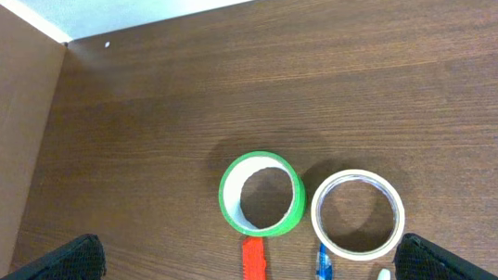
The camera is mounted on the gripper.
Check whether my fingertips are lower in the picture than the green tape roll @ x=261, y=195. Yes.
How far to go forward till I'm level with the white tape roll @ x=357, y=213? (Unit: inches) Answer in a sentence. Measured along the approach axis, the fingertips are short of the white tape roll @ x=357, y=213 by 7.5in.
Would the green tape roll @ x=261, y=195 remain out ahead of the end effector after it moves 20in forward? no
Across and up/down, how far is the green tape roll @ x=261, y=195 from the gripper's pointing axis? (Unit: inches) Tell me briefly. Go 0.5in right and 5.9in down.
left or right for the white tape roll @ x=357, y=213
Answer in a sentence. Compared with the jaws, the white tape roll @ x=357, y=213 is off to the right.
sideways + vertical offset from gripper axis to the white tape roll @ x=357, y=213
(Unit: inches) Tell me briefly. Shift 4.6in right and 5.6in down.
